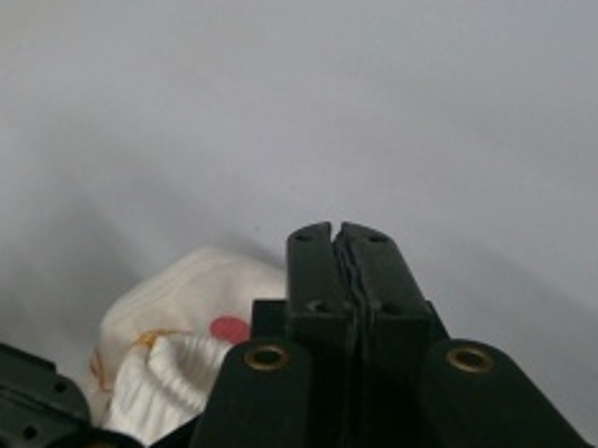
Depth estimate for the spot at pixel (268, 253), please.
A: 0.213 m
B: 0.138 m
A
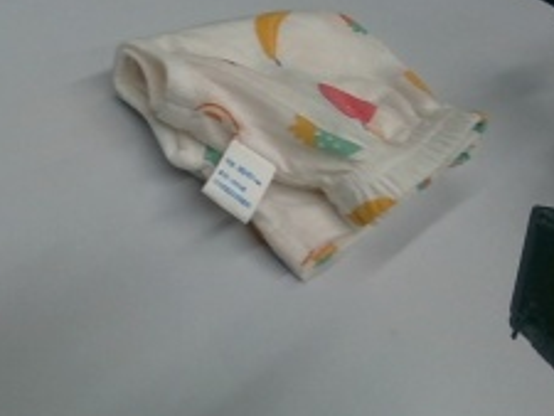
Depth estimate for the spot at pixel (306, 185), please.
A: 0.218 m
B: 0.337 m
A
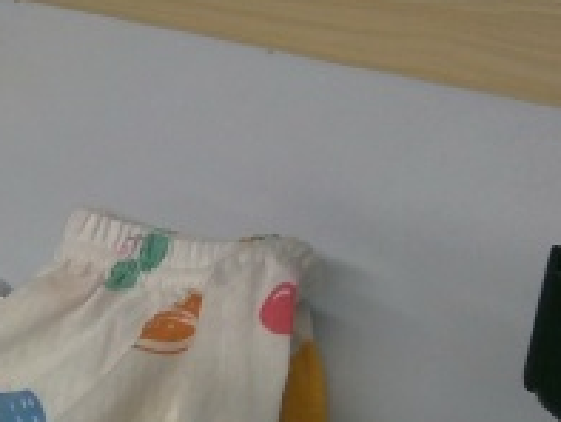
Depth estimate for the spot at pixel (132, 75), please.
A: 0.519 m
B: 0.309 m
B
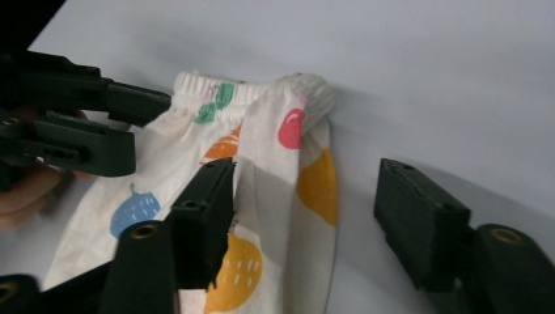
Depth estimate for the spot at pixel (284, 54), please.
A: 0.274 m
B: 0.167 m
B
